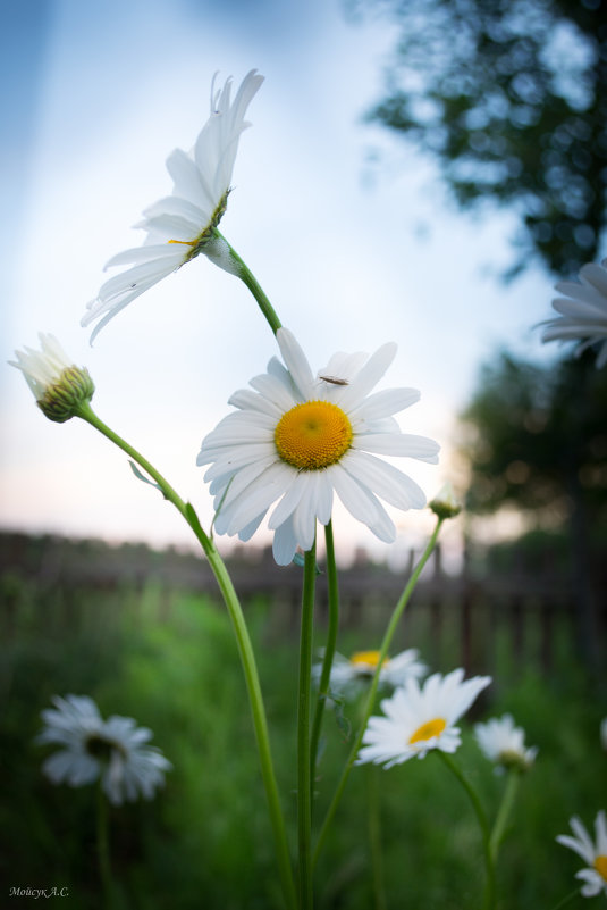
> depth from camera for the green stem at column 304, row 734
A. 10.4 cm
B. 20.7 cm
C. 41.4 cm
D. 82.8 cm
B
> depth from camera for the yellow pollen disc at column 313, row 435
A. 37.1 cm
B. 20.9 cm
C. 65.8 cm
B
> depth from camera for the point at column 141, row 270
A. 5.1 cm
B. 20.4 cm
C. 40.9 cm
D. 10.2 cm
B
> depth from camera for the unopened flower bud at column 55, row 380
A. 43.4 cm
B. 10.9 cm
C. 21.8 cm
C
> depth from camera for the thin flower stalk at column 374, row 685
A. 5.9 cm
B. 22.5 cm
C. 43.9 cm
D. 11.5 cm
B
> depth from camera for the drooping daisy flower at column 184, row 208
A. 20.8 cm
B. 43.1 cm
A
